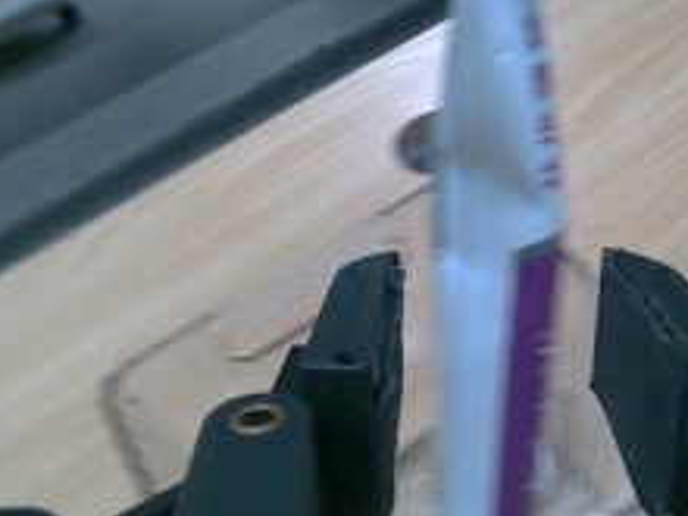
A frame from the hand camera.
In camera coordinates, the point at (x=627, y=148) has a depth of 0.32 m.
Comparing how far the point at (x=35, y=89) and the point at (x=186, y=132) are from the camera, the nearer is the point at (x=186, y=132).
The actual distance between the point at (x=329, y=76) and the point at (x=35, y=89) is close to 0.69 m.
Of the point at (x=505, y=505) and the point at (x=342, y=182), the one farther from the camera is the point at (x=342, y=182).
The camera is separated from the point at (x=60, y=129) by 1.52 m.
The segment joining the point at (x=505, y=505) and the point at (x=186, y=132) has a length of 1.36 m.
